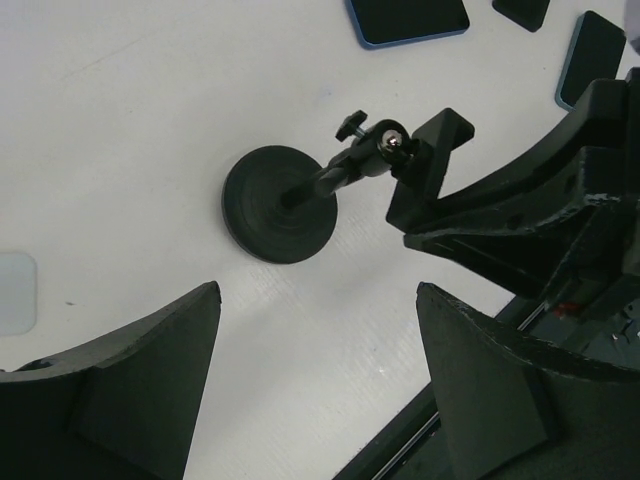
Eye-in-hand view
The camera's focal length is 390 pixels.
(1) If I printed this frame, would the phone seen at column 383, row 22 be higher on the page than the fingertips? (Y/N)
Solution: Y
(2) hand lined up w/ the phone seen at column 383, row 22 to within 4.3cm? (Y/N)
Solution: N
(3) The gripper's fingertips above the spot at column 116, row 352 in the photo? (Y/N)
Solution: Y
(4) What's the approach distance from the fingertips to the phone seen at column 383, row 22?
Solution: 38.7cm
